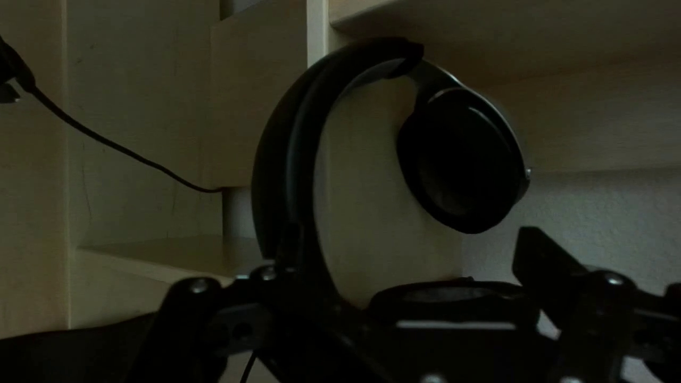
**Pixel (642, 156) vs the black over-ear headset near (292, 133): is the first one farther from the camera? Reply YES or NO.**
YES

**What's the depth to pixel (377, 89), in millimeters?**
269mm

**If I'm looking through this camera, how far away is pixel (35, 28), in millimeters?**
526mm

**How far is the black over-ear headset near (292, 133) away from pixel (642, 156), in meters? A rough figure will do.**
0.34m

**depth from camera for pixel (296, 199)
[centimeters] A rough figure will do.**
17cm

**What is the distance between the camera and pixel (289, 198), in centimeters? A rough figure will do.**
17cm

